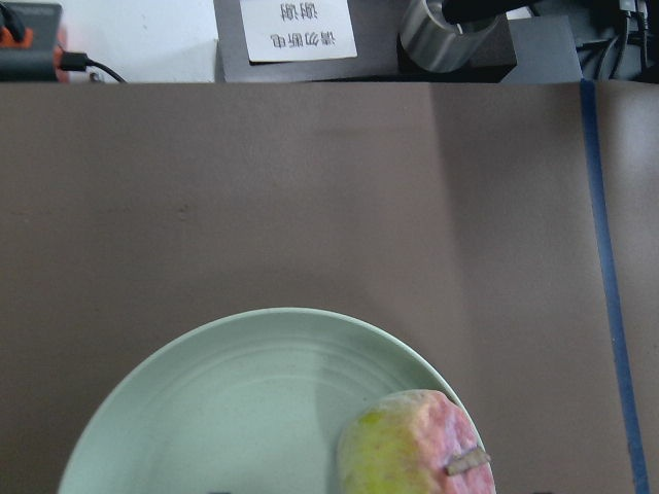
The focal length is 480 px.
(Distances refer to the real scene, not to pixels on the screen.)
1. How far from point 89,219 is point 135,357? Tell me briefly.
roughly 8.5 cm
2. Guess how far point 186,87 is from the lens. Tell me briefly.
Point 186,87 sits about 29.8 cm away.
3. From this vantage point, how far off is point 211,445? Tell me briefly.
I'd say 26.4 cm.
